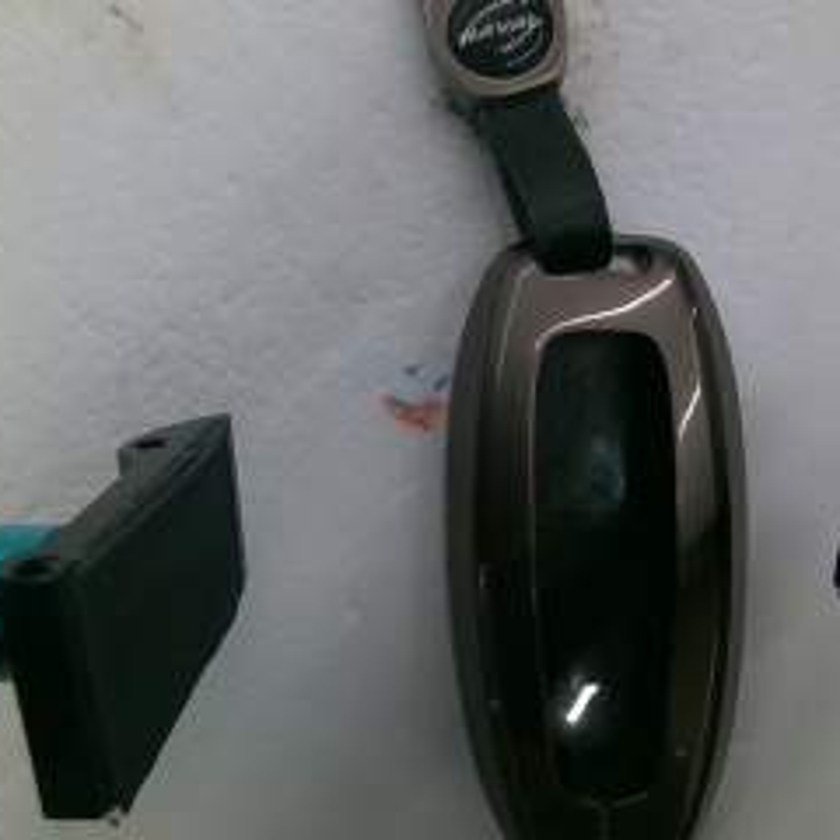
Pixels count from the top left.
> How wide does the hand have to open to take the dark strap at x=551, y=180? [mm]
13mm
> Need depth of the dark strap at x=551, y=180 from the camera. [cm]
11.0cm
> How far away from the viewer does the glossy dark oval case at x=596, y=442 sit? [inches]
4.1in
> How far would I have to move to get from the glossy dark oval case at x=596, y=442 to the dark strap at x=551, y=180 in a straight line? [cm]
3.9cm
